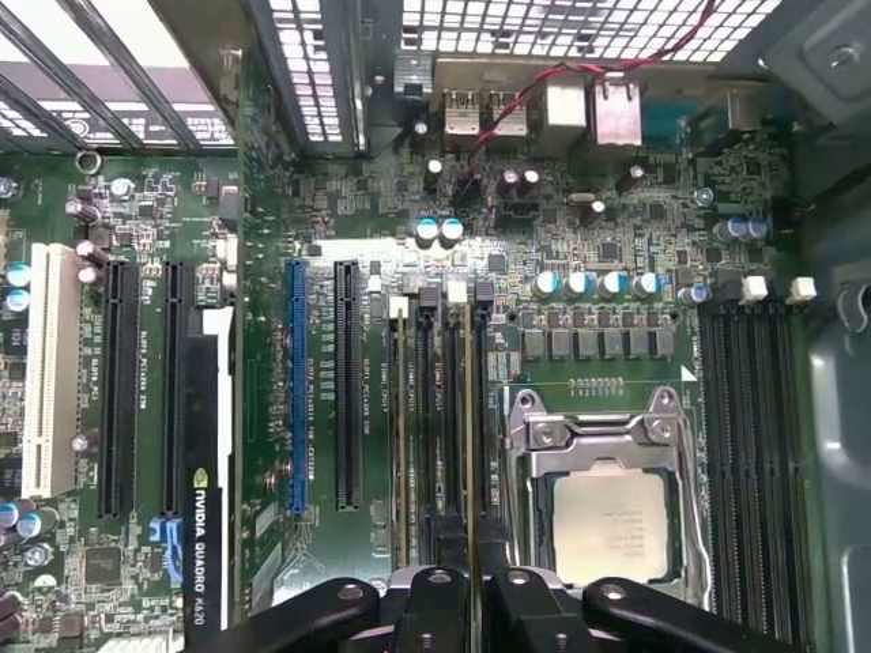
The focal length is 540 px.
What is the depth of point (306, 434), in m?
0.198
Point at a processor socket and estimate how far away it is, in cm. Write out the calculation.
Position in the image: (606, 504)
Edge pixels: (508, 500), (699, 496)
Apparent size = sqrt((699 - 508)^2 + (500 - 496)^2) = 191 px
True size ≈ 7.4 cm
Distance from the camera = focal length * true size / apparent size = 540 * 7.4 / 191 = 20.9 cm
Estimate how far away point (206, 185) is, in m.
0.203
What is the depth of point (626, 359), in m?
0.211
